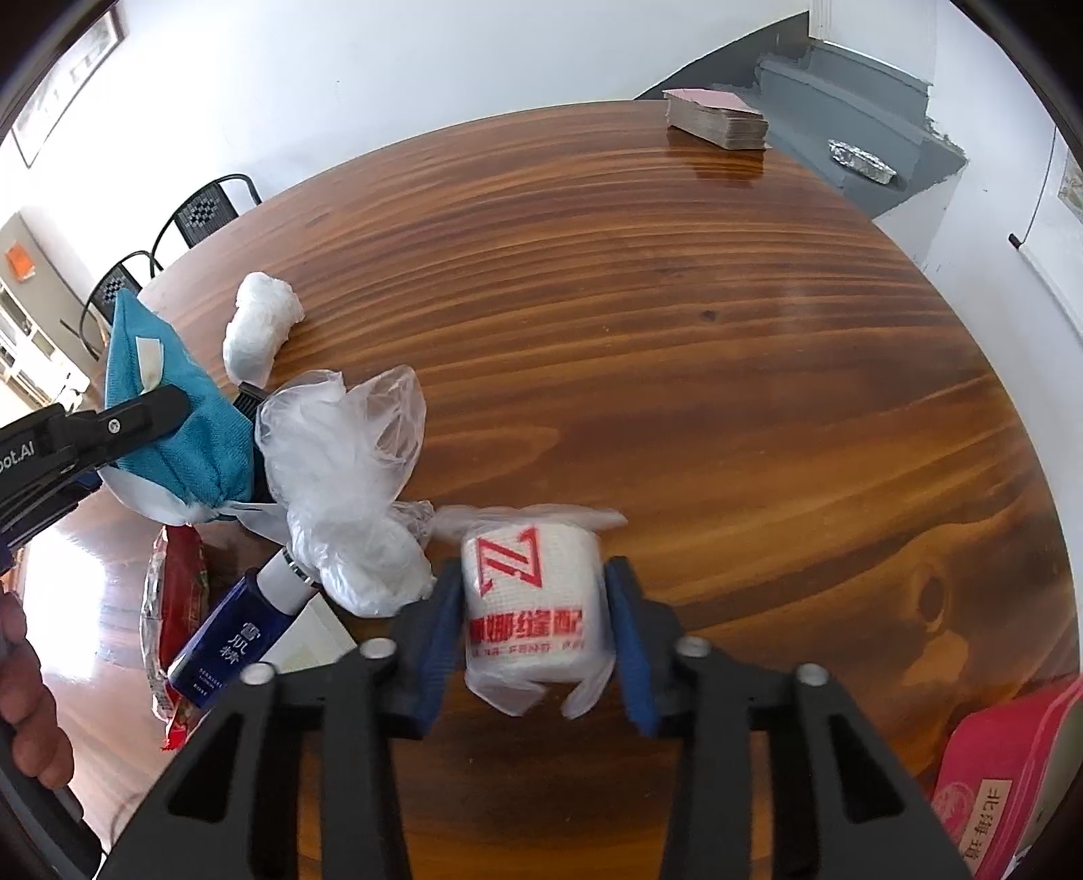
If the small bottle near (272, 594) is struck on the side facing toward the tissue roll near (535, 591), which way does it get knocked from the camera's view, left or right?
Left
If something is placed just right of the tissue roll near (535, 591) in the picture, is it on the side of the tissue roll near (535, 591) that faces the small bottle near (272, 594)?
No
